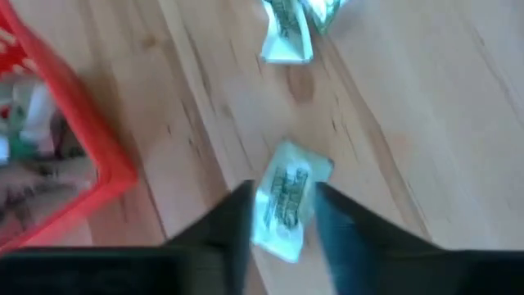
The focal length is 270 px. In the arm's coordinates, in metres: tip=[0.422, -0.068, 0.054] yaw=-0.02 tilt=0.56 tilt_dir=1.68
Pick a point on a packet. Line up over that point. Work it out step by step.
Packet: at (299, 168)
Spot straight below the gripper: (288, 198)
Error right in the image ≈ 0.007 m
Error up in the image ≈ 0.015 m
Image right, in the arm's axes = (cos(yaw), sin(yaw)) = (cos(-0.02), sin(-0.02)) = (1.000, -0.020)
Image up, in the arm's axes = (-sin(yaw), cos(yaw)) = (0.020, 1.000)
Move = error right × image right + error up × image up = 0.007 × (1.000, -0.020) + 0.015 × (0.020, 1.000) = (0.007, 0.015) m
Target = tip + move = (0.422, -0.068) + (0.007, 0.015) = (0.429, -0.053) m
Length of the move = √(0.007² + 0.015²) = 0.017 m
Lined up before the move (within 0.02 m)? 0.017 < 0.02, so yes
